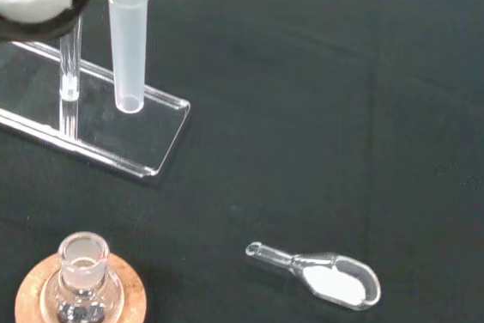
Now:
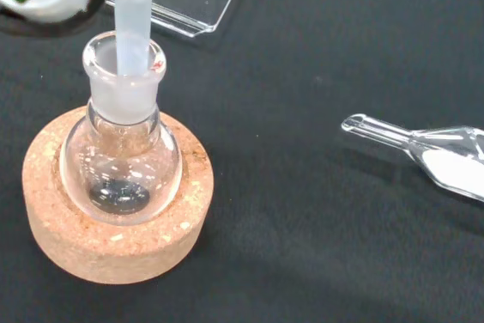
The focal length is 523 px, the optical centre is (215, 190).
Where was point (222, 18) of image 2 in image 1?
[164, 163]
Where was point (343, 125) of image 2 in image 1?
[247, 250]
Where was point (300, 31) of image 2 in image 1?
[224, 167]
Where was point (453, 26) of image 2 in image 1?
[343, 155]
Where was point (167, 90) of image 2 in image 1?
[120, 222]
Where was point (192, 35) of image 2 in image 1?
[141, 176]
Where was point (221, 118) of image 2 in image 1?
[159, 245]
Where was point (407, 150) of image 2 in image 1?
[291, 269]
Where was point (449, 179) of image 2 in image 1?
[321, 290]
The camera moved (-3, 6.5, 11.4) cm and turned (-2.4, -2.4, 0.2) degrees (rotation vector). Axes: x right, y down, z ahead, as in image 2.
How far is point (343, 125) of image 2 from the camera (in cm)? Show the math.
Same point in image 1: (247, 250)
Lens distortion: small
Corrected for the turn = (247, 250) rotated by (2.4, 2.4, -0.2) degrees = (269, 228)
Disparity in y = 228 - 125 = 103 px
Pixels from centre = 228 - 190 = 38 px
Depth = (focal length * move down - pixels from centre * move ahead) / disparity = (523 * 6.5 - 38 * 11.4) / 103 = (3399.5 - 433.2) / 103 = 2966.3 / 103 = 28.8 cm
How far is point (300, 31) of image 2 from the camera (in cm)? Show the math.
Same point in image 1: (224, 167)
Lens distortion: small
Corrected for the turn = (224, 167) rotated by (2.4, 2.4, -0.2) degrees = (246, 145)
Disparity in y = 145 - 31 = 114 px
Pixels from centre = 145 - 190 = -45 px
Depth = (focal length * move down - pixels from centre * move ahead) / disparity = (523 * 6.5 - (-45) * 11.4) / 114 = (3399.5 - (-513)) / 114 = 3912.5 / 114 = 34.3 cm
